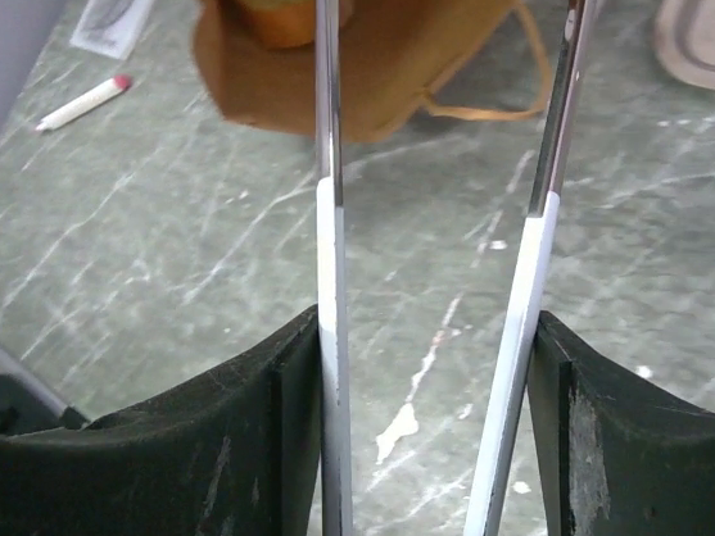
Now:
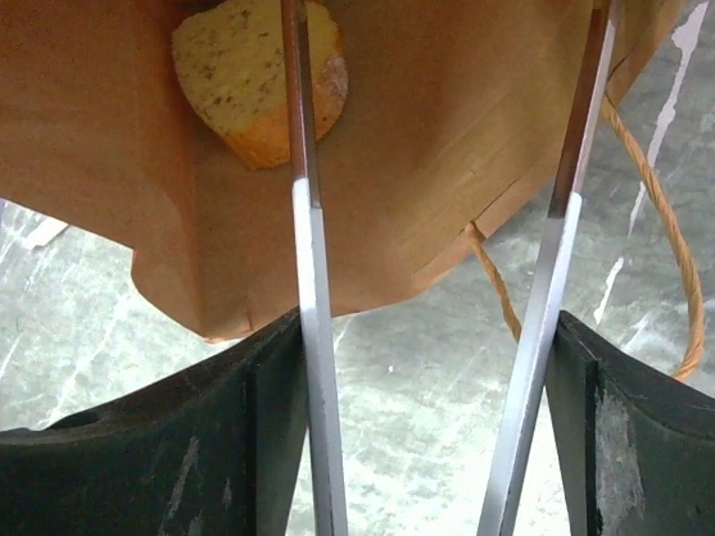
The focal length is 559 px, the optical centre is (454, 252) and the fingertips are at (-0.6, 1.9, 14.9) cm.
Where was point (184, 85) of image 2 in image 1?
out of view
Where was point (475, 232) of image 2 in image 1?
[426, 93]
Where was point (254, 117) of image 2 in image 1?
[282, 5]
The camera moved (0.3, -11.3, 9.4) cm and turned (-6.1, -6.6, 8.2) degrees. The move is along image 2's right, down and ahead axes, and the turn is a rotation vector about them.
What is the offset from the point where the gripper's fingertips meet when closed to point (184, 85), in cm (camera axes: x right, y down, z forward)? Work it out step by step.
In image 1: out of view, so can't triangulate
Depth ~ 27.2 cm
Right of the camera ~ -13.3 cm
Down from the camera ~ -8.2 cm
Offset = (right, down, depth) - fingertips = (-13.3, -8.2, 27.2) - (-0.6, 1.9, 14.9) = (-12.7, -10.1, 12.3) cm
Is that point where the fingertips would close? no
